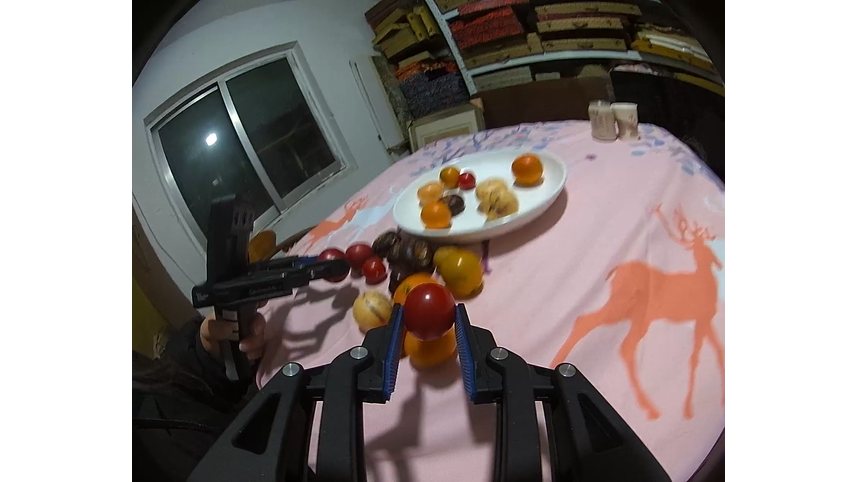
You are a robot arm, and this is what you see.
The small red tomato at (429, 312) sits 10.9 cm from the camera.
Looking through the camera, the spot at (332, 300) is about 27.2 cm away.
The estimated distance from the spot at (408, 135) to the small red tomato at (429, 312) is 188.1 cm.
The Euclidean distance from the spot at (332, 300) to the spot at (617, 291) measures 30.6 cm.
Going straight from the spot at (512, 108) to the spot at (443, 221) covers 132.3 cm.
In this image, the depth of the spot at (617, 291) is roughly 12.8 cm.
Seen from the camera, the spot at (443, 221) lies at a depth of 28.1 cm.
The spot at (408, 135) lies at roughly 169.9 cm from the camera.
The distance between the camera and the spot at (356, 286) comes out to 27.8 cm.
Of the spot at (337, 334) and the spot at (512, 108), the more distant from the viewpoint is the spot at (512, 108).
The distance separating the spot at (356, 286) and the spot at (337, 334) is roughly 7.3 cm.
